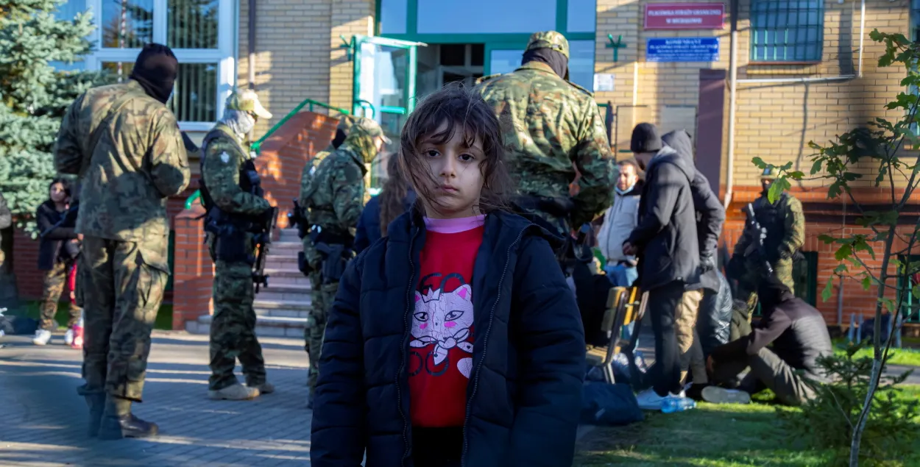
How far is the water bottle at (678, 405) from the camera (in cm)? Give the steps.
Endpoints: (661, 405), (696, 405)
True span ≈ 25.2 cm
Span in the image = 696 - 661 = 35 px
Focal length ≈ 1000 px
Distance from the camera = focal length × true span / span in the image = 1000 × 25.2 / 35 = 720.0 cm
